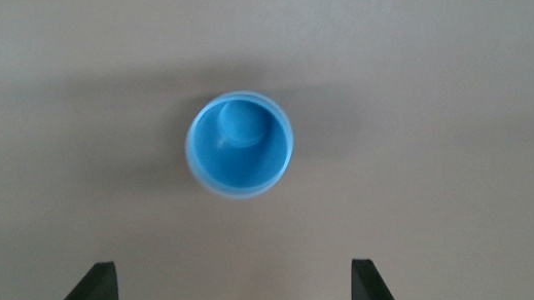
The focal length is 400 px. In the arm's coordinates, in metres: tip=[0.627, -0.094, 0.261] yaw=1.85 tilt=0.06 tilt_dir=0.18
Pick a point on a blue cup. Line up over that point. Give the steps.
Blue cup: at (239, 144)
Where the gripper would land: (249, 137)
Offset right in the image ~ -0.010 m
Offset up in the image ~ -0.006 m
Image right, in the arm's axes = (cos(yaw), sin(yaw)) = (cos(1.85), sin(1.85)) = (-0.276, 0.961)
Image up, in the arm's axes = (-sin(yaw), cos(yaw)) = (-0.961, -0.276)
Move = offset right * image right + offset up * image up = -0.010 * (-0.276, 0.961) + (-0.006) * (-0.961, -0.276) = (0.009, -0.008) m
New position = tip + move = (0.627, -0.094) + (0.009, -0.008) = (0.636, -0.102) m
Distance to move = sqrt(0.009**2 + (-0.008)**2) = 0.012 m
Lined up before moving (within 0.02 m)? 0.012 < 0.02, so yes
